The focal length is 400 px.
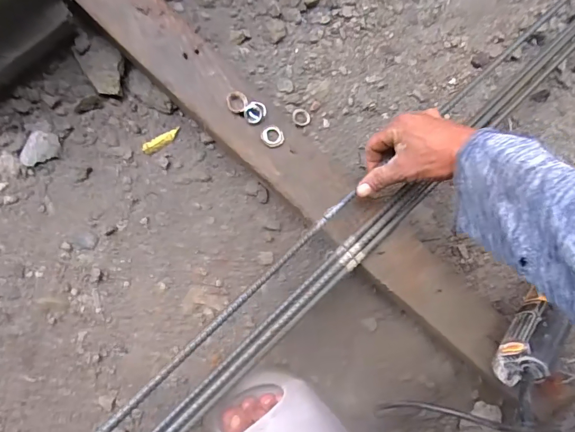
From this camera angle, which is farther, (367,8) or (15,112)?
(367,8)

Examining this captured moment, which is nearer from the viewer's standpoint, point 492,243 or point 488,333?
point 492,243

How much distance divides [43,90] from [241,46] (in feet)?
0.884

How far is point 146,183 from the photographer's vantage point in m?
0.536

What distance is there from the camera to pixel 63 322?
504 millimetres

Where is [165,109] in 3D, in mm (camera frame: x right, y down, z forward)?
(-165, -144, 541)

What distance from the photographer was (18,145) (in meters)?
0.516

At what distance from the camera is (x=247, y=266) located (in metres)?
0.546

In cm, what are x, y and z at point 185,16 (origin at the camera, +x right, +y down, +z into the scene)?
(-14.3, -28.0, 56.2)

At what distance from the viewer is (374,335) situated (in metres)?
0.531

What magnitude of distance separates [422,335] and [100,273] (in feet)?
1.398

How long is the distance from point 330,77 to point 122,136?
0.305m

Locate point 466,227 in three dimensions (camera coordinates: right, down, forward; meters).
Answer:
(0.184, 0.012, 0.410)

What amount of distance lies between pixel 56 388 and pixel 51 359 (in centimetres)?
3.5

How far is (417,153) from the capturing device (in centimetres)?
41.3

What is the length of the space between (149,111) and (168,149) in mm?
60

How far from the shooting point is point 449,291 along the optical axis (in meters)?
0.505

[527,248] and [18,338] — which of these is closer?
[527,248]

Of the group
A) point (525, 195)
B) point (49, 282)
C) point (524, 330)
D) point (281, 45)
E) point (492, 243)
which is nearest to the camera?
point (525, 195)

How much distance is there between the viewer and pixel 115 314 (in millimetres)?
516

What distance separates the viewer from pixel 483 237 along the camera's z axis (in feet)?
1.298

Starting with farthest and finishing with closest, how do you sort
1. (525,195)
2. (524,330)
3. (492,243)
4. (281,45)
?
(281,45)
(524,330)
(492,243)
(525,195)

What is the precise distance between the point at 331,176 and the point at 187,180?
7.73 inches
